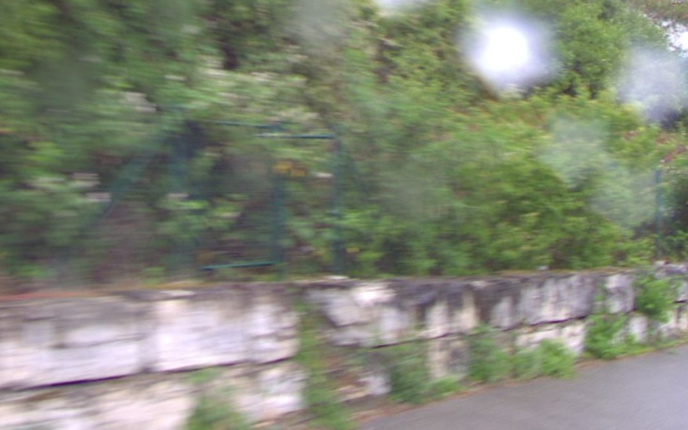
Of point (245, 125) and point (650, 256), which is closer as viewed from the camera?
point (245, 125)

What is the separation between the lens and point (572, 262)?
10748mm

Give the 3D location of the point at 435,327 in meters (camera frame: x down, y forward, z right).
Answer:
(0.95, 7.55, 0.77)

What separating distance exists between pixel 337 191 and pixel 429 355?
72.4 inches

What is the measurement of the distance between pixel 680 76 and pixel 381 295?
21.7m

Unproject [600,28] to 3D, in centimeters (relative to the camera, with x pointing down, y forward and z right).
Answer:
(-430, 2176, 597)

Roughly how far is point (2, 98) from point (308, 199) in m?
3.65

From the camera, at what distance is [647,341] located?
35.7 ft

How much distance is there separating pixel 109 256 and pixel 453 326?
328 centimetres

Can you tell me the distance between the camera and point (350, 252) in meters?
7.90

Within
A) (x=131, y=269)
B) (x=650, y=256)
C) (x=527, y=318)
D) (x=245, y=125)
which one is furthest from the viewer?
(x=650, y=256)

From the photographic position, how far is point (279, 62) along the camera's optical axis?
844 cm

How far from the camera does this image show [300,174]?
7.68 m

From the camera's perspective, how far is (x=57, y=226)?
5255 mm

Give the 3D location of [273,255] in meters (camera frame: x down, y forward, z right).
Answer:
(0.34, 7.47, -0.63)

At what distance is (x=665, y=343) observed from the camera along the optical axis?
1104 centimetres

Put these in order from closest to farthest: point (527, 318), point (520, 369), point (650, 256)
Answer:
point (520, 369)
point (527, 318)
point (650, 256)

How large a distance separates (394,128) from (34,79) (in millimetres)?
3668

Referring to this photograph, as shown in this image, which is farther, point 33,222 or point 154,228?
point 154,228

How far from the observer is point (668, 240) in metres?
14.5

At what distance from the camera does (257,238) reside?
7.64 meters

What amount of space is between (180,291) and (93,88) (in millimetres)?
2076

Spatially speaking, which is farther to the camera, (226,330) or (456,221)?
(456,221)
